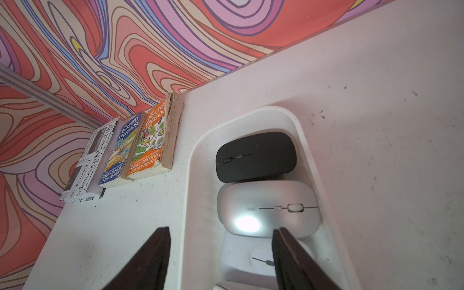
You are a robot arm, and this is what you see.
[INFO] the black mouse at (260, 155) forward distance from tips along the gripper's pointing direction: 123mm.
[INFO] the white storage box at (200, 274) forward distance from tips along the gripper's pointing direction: 50mm.
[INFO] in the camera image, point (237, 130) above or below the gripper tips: Above.
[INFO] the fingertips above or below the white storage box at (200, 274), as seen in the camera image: Above.
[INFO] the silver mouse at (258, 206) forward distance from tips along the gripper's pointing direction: 75mm.
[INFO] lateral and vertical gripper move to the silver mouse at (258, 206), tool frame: 38mm to the right, 55mm down.
